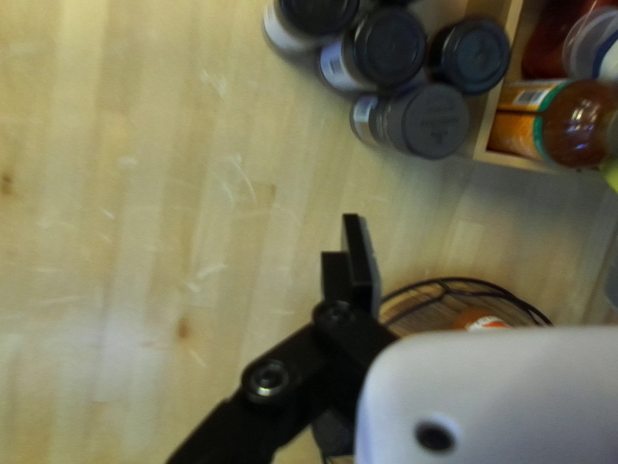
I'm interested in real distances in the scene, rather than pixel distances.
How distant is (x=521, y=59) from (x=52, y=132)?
1.198ft

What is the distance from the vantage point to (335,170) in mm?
372

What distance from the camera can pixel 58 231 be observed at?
0.343 meters

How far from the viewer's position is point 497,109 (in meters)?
0.329

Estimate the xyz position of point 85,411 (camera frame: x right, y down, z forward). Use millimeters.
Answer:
(-188, 151, 384)

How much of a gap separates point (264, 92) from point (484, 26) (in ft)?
0.529

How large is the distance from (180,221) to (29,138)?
120mm

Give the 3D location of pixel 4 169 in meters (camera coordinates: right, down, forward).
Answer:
(-0.219, -0.045, 0.325)

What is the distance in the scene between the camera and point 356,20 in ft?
0.836

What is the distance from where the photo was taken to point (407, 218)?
1.298 feet

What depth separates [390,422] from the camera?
0.067 m

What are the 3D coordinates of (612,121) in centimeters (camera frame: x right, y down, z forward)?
(16.7, -6.1, 24.7)

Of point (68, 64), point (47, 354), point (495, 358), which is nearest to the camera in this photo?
point (495, 358)

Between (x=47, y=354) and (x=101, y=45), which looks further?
(x=47, y=354)

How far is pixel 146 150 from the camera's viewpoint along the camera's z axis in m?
0.340

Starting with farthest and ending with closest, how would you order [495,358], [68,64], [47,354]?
[47,354]
[68,64]
[495,358]

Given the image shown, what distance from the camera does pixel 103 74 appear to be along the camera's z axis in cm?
32.2

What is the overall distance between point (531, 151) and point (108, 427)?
0.403m

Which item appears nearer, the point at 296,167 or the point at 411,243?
the point at 296,167

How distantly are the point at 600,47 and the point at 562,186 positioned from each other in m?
0.155

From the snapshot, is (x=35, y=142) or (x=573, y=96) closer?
(x=573, y=96)

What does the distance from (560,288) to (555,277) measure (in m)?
0.015

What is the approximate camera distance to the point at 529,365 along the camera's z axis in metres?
0.073
